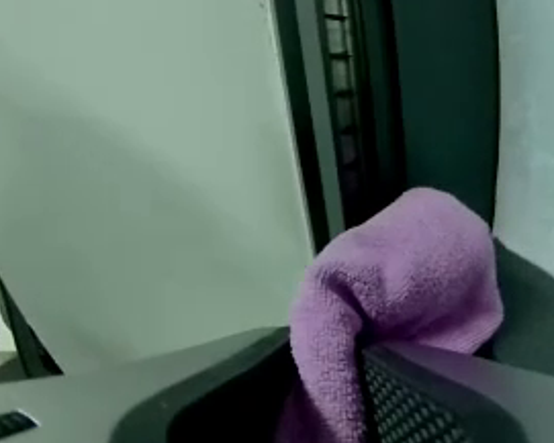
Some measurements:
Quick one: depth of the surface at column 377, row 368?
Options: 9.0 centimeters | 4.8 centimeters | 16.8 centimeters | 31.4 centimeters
9.0 centimeters
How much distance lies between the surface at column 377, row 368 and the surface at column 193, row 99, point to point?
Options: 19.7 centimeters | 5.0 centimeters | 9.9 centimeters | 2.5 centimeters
19.7 centimeters
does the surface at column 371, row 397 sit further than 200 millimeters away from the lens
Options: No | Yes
No
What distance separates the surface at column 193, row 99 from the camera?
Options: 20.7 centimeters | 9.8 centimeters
20.7 centimeters
